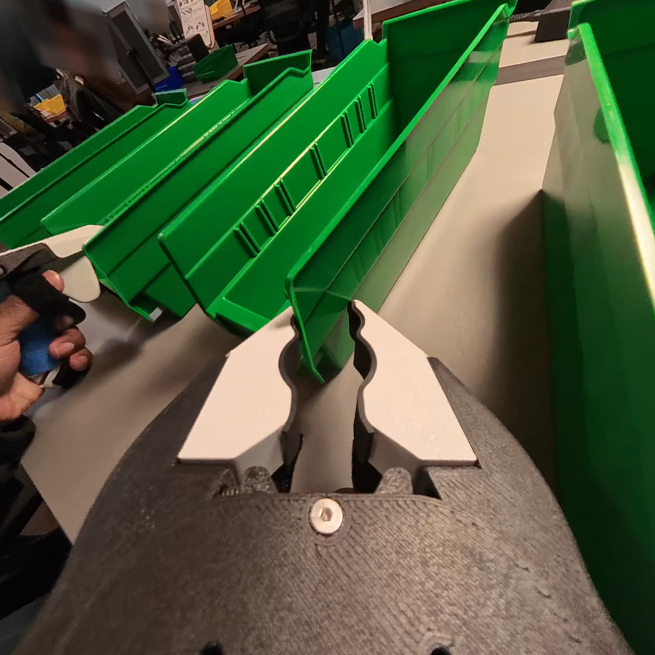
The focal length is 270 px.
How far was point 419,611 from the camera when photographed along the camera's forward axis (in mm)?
41

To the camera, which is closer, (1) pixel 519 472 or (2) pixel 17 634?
(1) pixel 519 472

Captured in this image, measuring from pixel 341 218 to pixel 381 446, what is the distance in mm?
91

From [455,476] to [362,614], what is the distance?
3.3 cm

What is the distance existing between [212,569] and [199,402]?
0.135ft

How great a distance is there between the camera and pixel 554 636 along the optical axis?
3.9 centimetres

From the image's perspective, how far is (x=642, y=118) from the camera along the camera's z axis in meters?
0.171

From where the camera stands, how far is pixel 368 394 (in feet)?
0.264

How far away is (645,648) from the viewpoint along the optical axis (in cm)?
6.2

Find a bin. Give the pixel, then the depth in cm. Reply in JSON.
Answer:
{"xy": [142, 276], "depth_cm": 22.2}

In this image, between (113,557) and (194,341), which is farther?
(194,341)

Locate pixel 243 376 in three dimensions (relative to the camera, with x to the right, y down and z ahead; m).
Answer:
(-0.026, 0.015, 0.086)

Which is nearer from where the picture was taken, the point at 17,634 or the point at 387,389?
the point at 387,389

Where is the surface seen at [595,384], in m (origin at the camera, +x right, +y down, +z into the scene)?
(0.086, 0.018, 0.088)

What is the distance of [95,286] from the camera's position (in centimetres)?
25.7

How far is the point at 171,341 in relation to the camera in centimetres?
26.0

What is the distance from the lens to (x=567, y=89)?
144 mm

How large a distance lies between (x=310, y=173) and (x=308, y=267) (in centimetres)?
14.7
